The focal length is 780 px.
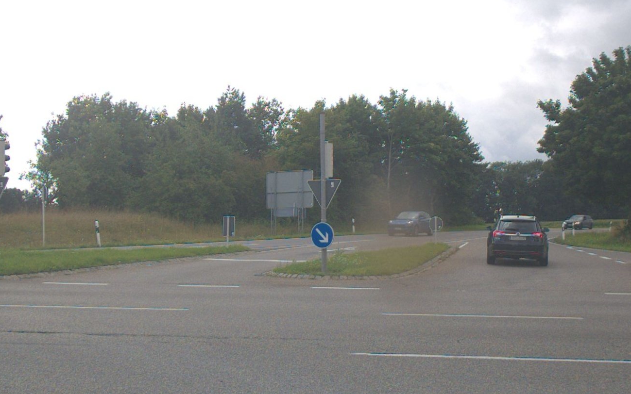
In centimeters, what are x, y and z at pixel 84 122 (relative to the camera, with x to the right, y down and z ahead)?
(-1851, -571, 6276)

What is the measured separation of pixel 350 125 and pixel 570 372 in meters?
55.1

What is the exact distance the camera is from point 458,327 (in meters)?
10.4

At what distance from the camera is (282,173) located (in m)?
50.0

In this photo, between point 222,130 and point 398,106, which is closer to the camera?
point 222,130

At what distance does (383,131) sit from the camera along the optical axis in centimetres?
7390

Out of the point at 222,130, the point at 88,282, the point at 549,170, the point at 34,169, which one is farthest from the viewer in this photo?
the point at 222,130

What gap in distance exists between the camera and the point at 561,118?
47247mm

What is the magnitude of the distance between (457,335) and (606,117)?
3923 centimetres

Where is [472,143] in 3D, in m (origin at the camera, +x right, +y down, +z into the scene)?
(15.34, -4.95, 76.97)

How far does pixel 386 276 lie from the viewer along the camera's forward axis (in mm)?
18459

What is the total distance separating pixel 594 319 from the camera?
11.2 metres

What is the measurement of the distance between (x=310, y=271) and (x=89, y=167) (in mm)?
39300

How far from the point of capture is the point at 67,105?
64.2 meters

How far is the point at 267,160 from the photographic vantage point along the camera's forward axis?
186 feet

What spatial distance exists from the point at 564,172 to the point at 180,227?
78.6 feet

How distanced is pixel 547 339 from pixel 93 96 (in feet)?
198

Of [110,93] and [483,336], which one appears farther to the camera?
[110,93]

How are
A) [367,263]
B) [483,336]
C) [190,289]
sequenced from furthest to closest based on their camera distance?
[367,263]
[190,289]
[483,336]

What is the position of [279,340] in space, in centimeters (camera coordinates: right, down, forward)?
(-43, 162, 924)

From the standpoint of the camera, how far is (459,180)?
78.6m

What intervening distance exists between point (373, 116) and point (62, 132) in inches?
1057

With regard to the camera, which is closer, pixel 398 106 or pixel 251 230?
pixel 251 230
